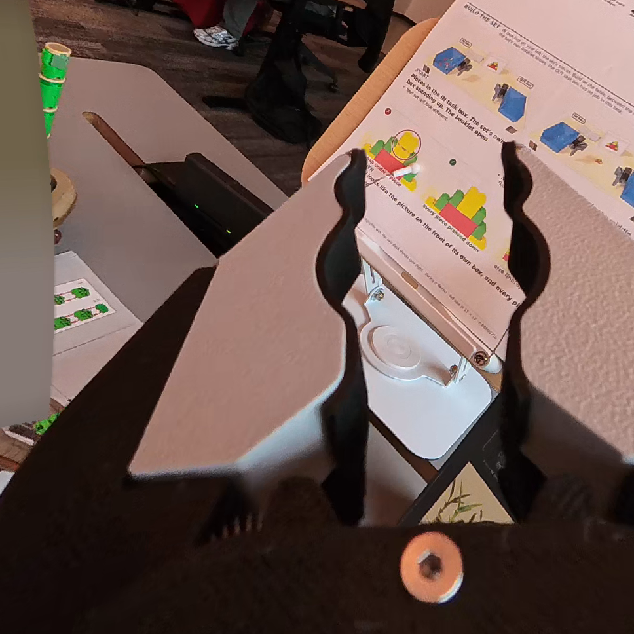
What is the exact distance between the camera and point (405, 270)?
1.532 feet

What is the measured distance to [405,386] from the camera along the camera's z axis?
579 mm

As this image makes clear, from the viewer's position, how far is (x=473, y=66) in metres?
0.436

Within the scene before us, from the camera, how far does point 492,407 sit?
353 mm

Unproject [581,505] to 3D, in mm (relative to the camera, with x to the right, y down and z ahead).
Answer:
(29, 21, 59)

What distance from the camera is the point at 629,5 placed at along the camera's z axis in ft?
1.260

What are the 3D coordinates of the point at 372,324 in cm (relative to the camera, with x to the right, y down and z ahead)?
(6.8, 0.6, 62.4)

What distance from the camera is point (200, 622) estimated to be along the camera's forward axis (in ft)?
0.187

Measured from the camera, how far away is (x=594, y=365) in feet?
0.233

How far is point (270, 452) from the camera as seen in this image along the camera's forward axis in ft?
0.239

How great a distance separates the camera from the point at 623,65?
1.225 ft

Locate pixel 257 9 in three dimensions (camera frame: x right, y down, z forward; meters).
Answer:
(-0.400, -1.994, 3.282)
